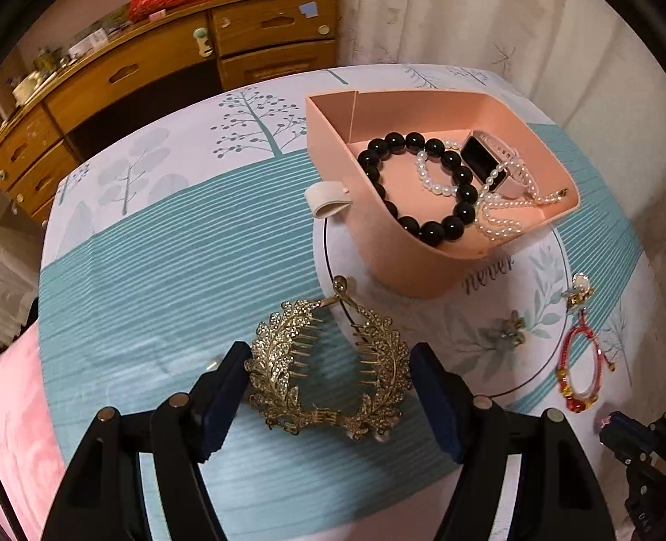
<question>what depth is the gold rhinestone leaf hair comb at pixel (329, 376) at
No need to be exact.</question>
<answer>approximately 13 centimetres</answer>
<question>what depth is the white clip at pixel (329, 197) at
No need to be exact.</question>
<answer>approximately 13 centimetres</answer>
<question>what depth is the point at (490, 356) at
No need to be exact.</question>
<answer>approximately 13 centimetres</answer>
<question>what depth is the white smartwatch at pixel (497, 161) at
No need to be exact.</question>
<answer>approximately 16 centimetres</answer>
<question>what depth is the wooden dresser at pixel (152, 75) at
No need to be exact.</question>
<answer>approximately 44 centimetres</answer>
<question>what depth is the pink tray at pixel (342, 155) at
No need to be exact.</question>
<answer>approximately 12 centimetres</answer>
